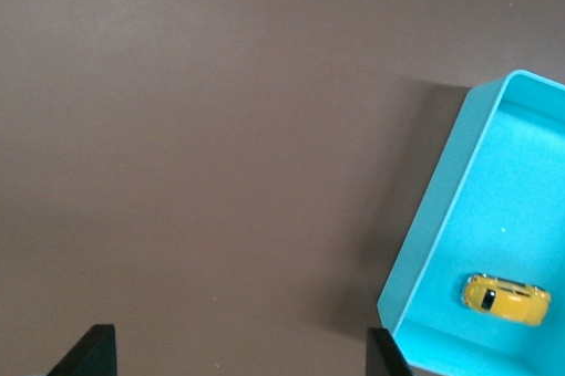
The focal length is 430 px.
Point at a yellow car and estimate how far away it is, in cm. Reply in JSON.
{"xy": [517, 302], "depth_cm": 51.1}
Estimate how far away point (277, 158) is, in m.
0.522
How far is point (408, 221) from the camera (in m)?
0.531
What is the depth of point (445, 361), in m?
0.483
